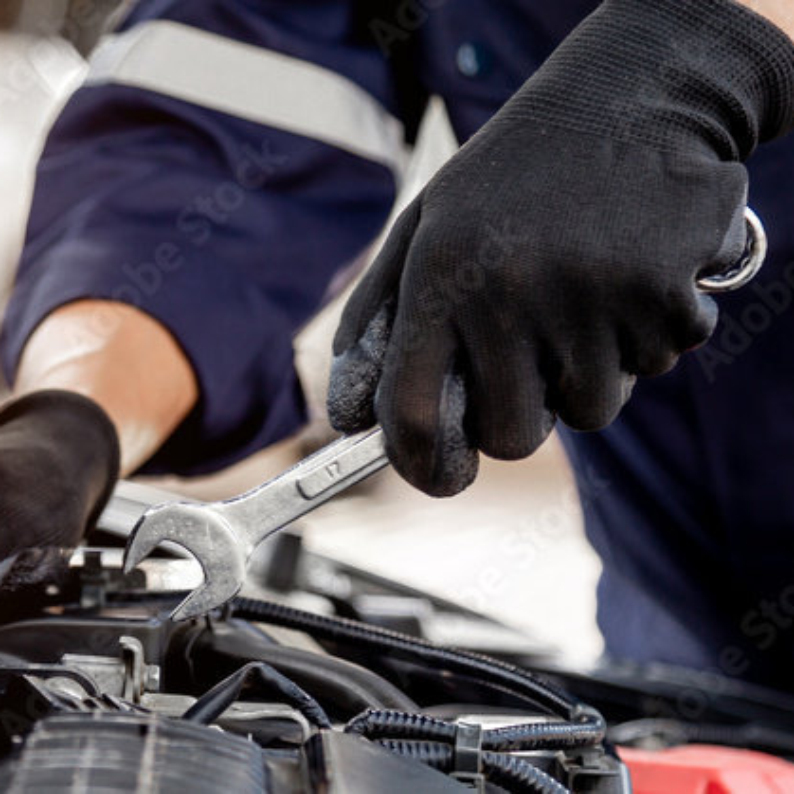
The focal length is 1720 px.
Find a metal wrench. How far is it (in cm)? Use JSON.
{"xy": [313, 486], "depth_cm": 52.8}
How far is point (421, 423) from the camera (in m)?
0.529
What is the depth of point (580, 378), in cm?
53.8
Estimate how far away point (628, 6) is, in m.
0.551
